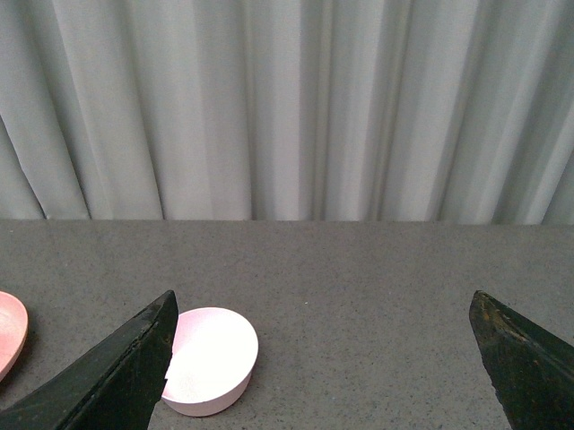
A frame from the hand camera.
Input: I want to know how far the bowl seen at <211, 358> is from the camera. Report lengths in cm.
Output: About 43.0 centimeters.
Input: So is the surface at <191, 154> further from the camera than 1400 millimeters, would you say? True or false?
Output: False.
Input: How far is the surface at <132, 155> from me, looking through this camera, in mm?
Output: Its depth is about 635 millimeters.
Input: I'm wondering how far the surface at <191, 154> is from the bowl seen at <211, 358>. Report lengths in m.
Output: About 0.367 meters apart.
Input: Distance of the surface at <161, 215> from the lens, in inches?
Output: I'd say 28.6 inches.
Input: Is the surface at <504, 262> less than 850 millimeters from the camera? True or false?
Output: True.
